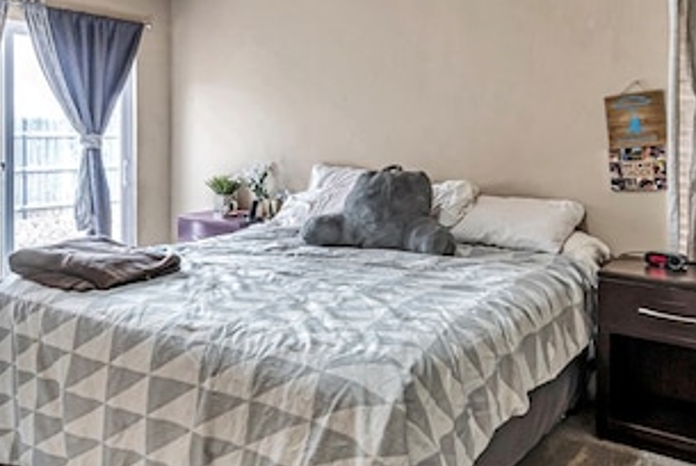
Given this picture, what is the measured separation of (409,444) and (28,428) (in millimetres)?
1429

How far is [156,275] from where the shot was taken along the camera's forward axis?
2553 mm

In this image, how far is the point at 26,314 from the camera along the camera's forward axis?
2335 mm

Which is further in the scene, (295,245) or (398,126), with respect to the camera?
(398,126)

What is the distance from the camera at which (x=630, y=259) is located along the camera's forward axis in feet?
9.52

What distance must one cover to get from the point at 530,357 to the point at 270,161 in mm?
2621

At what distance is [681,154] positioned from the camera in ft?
9.34

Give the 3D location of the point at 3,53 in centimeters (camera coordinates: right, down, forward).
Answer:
(-222, -116, 407)

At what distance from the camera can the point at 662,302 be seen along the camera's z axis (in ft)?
8.31

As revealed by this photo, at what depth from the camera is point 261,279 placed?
2.53 metres

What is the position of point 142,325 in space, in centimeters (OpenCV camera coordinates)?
(-63, 27, 206)

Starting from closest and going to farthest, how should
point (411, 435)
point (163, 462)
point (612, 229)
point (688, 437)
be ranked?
point (411, 435) < point (163, 462) < point (688, 437) < point (612, 229)

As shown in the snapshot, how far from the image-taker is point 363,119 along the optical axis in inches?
156

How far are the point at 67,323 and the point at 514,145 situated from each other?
230cm

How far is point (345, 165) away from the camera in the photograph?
4.08m

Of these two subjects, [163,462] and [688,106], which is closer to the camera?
[163,462]

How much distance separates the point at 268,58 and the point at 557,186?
2.15 m

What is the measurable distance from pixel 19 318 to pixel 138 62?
2.90m

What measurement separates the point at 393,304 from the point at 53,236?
316cm

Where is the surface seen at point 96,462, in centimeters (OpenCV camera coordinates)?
(-76, 68, 210)

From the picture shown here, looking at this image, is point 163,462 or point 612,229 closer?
point 163,462

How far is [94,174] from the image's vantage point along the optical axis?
4.50 meters

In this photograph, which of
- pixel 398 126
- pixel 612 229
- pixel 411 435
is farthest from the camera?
pixel 398 126
